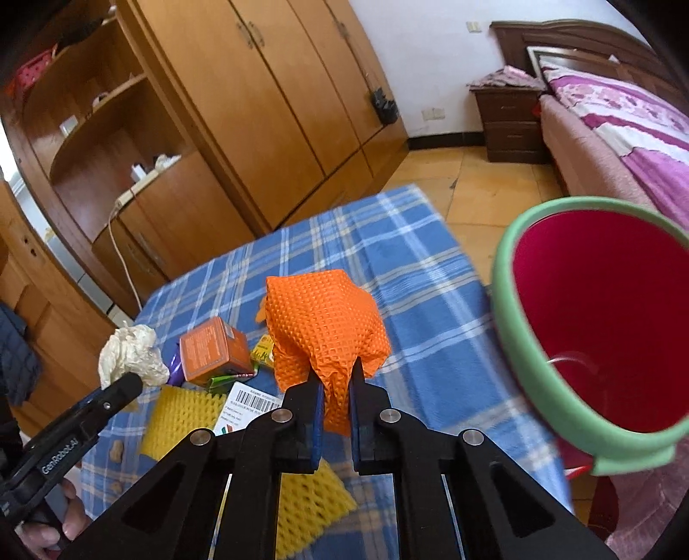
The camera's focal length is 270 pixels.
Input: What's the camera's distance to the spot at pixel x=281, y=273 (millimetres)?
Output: About 324 mm.
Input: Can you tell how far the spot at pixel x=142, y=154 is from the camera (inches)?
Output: Its depth is about 31.7 in.
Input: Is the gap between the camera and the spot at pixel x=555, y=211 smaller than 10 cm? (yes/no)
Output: No.
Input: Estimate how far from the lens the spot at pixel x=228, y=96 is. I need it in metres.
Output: 0.655 m or so.
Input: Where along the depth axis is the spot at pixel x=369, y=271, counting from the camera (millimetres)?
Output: Depth: 262 mm.
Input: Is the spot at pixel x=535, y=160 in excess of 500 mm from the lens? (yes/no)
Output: Yes.
